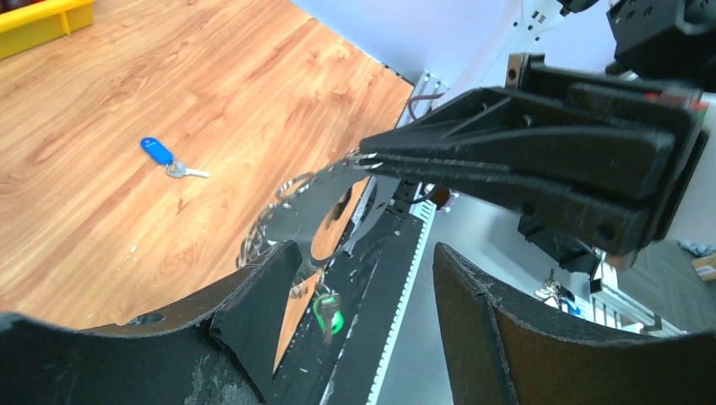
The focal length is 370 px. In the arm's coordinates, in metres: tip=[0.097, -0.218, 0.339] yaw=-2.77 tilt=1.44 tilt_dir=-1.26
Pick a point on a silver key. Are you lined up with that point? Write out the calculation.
Silver key: pixel (177, 170)
Going straight down, the gripper lands at: (244, 359)
Error right in the image ≈ -0.124 m
Error up in the image ≈ 0.224 m
Image right, in the arm's axes = (cos(yaw), sin(yaw)) = (cos(-2.77), sin(-2.77)) = (-0.932, -0.363)
Image up, in the arm's axes = (-sin(yaw), cos(yaw)) = (0.363, -0.932)
Move = error right · image right + error up · image up = -0.124 · (-0.932, -0.363) + 0.224 · (0.363, -0.932) = (0.197, -0.164) m
New position = tip + move = (0.097, -0.218) + (0.197, -0.164) = (0.294, -0.382) m
Length of the move = √(0.197² + (-0.164)²) = 0.256 m
Lined up (within 0.02 m)? 0.256 ≥ 0.02, so no
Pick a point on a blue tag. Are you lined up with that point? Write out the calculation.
Blue tag: pixel (153, 147)
Going straight down, the gripper lands at: (244, 359)
Error right in the image ≈ -0.160 m
Error up in the image ≈ 0.249 m
Image right, in the arm's axes = (cos(yaw), sin(yaw)) = (cos(-2.77), sin(-2.77)) = (-0.932, -0.363)
Image up, in the arm's axes = (-sin(yaw), cos(yaw)) = (0.363, -0.932)
Move = error right · image right + error up · image up = -0.160 · (-0.932, -0.363) + 0.249 · (0.363, -0.932) = (0.240, -0.174) m
New position = tip + move = (0.097, -0.218) + (0.240, -0.174) = (0.337, -0.392) m
Length of the move = √(0.240² + (-0.174)²) = 0.296 m
Lined up (within 0.02 m)? 0.296 ≥ 0.02, so no
